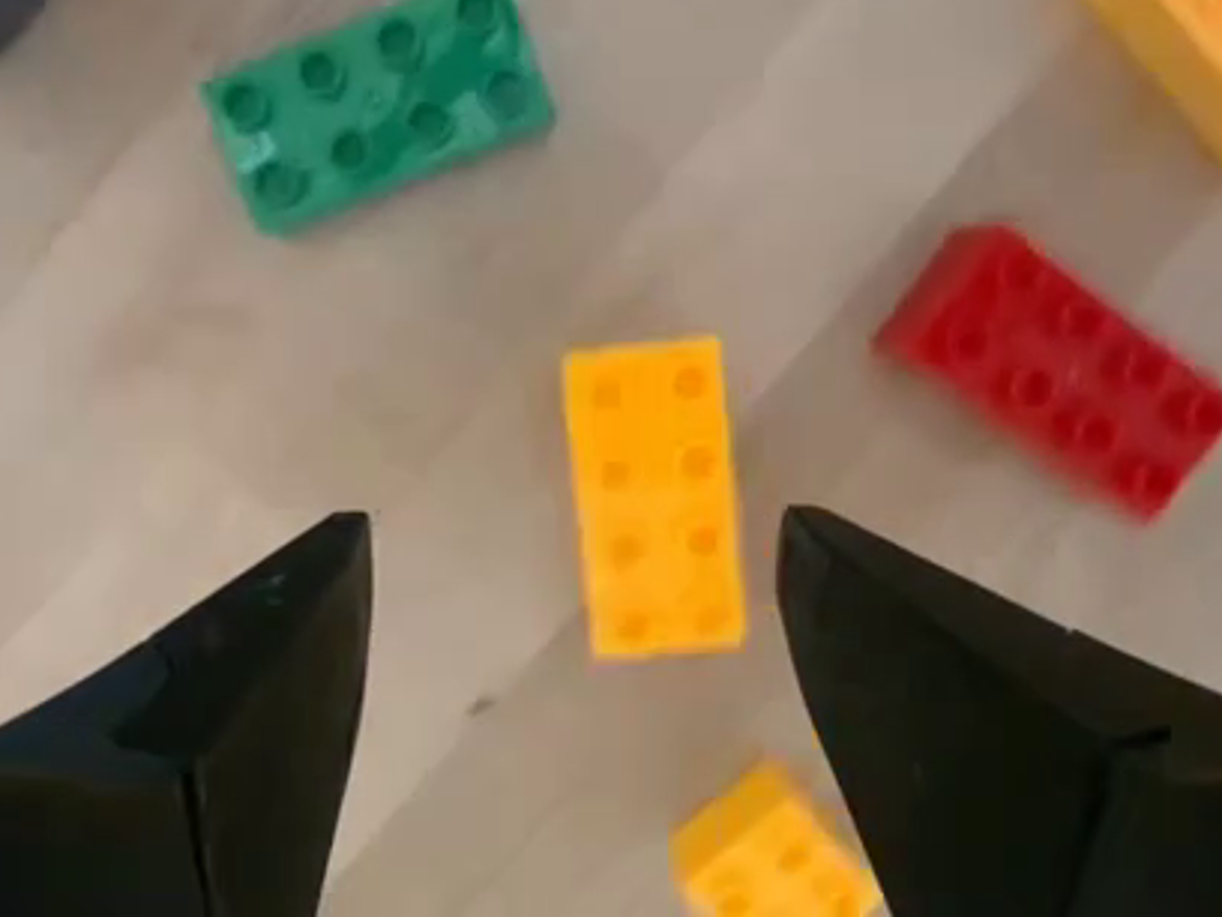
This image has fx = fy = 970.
The red two-by-four brick at pixel x=1055, y=364, as compared with the green two-by-four brick at pixel x=378, y=97, is found further to the right in the image.
In the camera's frame, moving the red two-by-four brick at pixel x=1055, y=364 to where the yellow two-by-four studded brick at pixel x=654, y=495 is takes 8.0cm left, 2.6cm down and 0.2cm forward.
The vertical direction in the picture that takes the green two-by-four brick at pixel x=378, y=97 to the yellow two-by-four studded brick at pixel x=654, y=495 is down.
